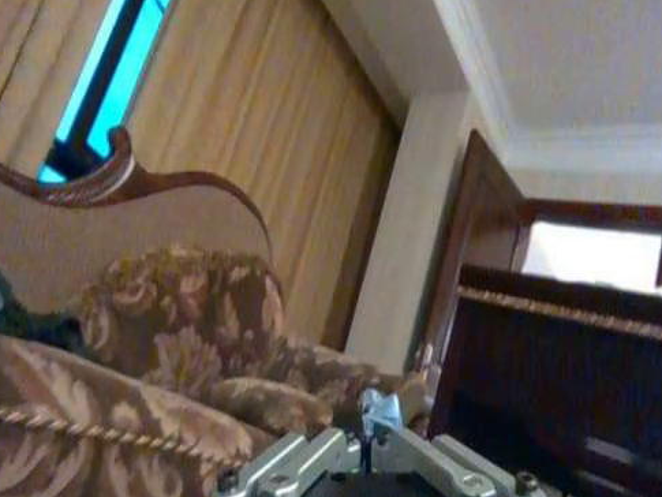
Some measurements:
Query: Distance between the spot at column 339, row 399 and the spot at column 247, row 245 please
[m] Leave out the unit.
Result: 0.84
Query: Tell me the distance between the camera and the spot at column 247, row 245. [m] Leave out the unit.
Result: 2.10
Query: Verify: the spot at column 255, row 347 has smaller depth from the camera than the spot at column 187, row 324. Return a boolean.
Result: False
Query: What's the depth to the spot at column 145, row 137, in m? Leave out the unit.
Result: 2.27
Query: Which of the spot at column 339, row 399 and the spot at column 552, row 33 is at the greater distance from the camera?
Result: spot at column 552, row 33
Query: For this image, determine the depth of the spot at column 81, row 232. [m] Leave out the unit.
Result: 1.47
